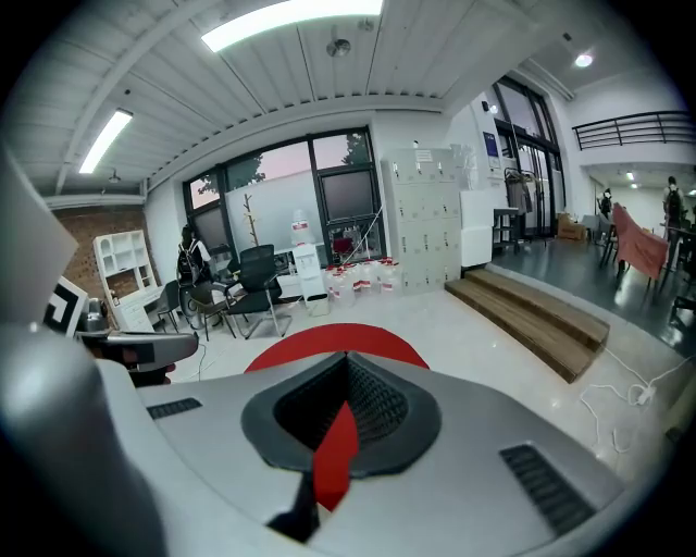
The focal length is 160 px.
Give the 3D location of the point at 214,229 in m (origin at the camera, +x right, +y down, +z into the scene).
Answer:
(-2.375, -0.806, 2.362)

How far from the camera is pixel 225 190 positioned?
221.1 centimetres

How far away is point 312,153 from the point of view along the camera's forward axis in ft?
7.024

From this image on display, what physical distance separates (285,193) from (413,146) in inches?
74.93

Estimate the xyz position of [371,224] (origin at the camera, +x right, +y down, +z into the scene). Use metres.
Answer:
(0.334, -0.767, 2.440)

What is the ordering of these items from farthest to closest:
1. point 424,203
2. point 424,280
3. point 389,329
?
point 424,280 → point 424,203 → point 389,329

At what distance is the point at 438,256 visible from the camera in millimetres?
1901

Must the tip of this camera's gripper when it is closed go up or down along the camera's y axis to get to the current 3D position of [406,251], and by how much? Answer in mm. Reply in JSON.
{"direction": "up", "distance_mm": 324}

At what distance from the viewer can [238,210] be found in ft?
7.592

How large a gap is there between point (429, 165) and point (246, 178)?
2698 millimetres

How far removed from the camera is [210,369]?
1136 mm

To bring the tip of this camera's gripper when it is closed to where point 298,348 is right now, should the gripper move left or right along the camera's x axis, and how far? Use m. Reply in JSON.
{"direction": "left", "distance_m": 0.152}

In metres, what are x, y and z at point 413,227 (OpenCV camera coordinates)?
(0.747, -0.545, 1.799)

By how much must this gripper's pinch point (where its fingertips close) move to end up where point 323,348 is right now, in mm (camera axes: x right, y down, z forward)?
(-71, 168, 355)

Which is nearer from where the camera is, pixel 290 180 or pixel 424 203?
pixel 424 203

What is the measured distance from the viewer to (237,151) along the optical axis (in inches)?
76.35

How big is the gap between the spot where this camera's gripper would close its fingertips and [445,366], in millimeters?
1230

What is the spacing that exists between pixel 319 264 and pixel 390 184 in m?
1.286

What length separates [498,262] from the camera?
1.814 m

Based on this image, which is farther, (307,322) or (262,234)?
(262,234)

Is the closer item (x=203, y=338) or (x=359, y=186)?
(x=203, y=338)

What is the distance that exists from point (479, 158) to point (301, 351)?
3385 millimetres

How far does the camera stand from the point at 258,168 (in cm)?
216.8

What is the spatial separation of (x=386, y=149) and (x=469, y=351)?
2521 mm

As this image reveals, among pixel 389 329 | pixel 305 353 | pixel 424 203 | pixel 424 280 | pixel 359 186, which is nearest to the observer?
pixel 305 353

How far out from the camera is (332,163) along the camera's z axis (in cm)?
222.2

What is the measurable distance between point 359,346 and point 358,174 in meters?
2.522
